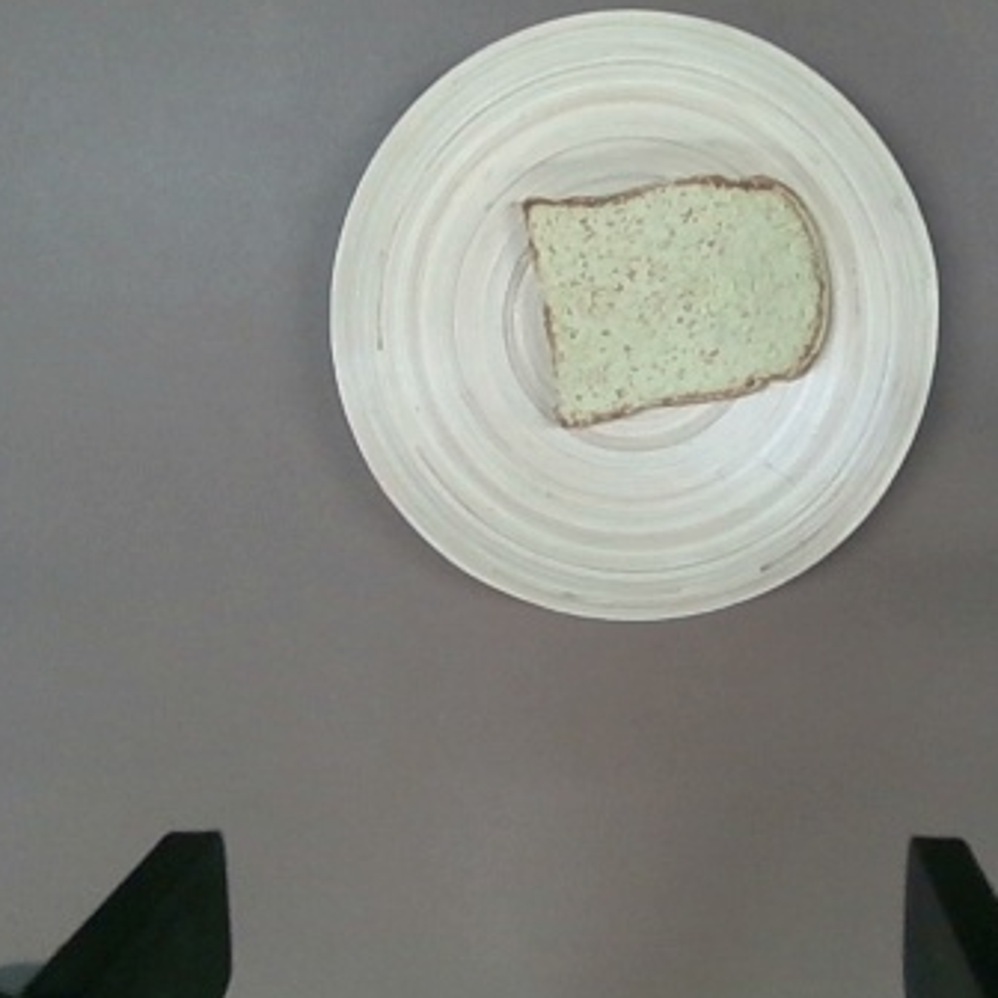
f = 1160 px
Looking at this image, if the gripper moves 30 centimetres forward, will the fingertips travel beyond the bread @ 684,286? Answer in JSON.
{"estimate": false}
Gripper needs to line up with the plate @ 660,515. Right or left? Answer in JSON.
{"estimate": "right"}
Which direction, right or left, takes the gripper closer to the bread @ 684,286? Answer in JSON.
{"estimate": "right"}
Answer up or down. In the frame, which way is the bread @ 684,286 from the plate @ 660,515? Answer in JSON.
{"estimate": "up"}
